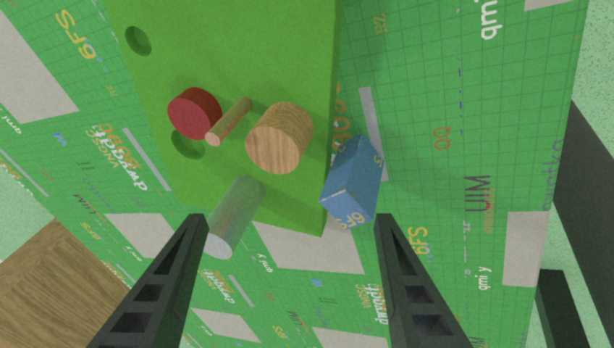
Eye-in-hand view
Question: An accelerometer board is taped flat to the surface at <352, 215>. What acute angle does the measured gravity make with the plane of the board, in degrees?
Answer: 90°

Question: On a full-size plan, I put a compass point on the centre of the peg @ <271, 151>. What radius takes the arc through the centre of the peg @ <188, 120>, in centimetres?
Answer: 5.5 centimetres

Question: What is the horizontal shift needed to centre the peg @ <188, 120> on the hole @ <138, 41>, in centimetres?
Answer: 4.7 centimetres

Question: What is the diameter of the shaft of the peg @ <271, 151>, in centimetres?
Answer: 2.9 centimetres

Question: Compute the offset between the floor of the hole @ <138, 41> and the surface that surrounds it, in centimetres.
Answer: 0.7 centimetres

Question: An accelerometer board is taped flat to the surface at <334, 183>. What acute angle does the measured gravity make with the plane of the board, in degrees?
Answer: 0°

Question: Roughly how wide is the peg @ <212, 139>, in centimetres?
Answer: 0.8 centimetres

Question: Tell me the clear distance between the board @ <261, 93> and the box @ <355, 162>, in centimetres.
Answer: 0.4 centimetres

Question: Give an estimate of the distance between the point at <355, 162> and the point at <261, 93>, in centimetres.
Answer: 6.2 centimetres

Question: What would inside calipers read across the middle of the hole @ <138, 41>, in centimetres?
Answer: 1.6 centimetres

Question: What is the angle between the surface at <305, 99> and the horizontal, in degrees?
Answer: 0°

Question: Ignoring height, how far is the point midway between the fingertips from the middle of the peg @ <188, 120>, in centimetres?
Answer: 7.8 centimetres

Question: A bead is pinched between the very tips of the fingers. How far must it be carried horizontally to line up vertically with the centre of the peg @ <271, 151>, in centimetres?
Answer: 2.4 centimetres

